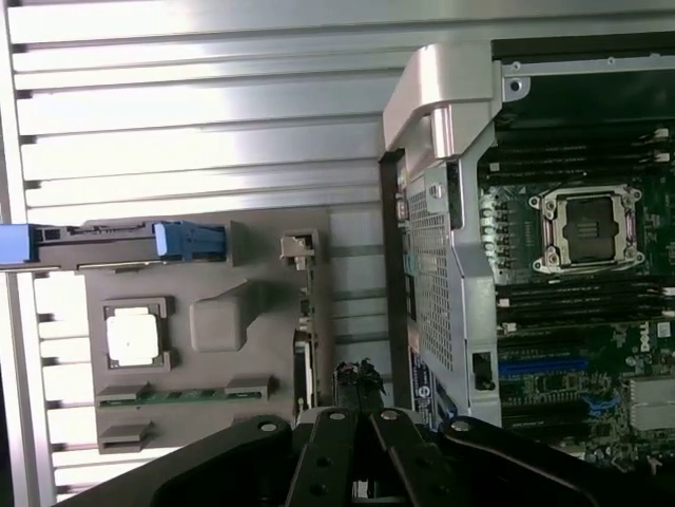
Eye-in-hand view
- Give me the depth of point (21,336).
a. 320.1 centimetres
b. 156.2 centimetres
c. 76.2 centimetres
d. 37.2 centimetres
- d
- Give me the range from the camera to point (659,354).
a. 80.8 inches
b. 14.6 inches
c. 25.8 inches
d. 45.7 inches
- b
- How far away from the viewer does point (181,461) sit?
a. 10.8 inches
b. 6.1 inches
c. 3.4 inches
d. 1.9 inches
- c
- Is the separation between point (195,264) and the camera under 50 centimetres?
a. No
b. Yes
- b
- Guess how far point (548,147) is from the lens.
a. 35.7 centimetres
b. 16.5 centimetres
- a
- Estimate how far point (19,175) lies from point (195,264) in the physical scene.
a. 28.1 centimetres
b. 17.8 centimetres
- b
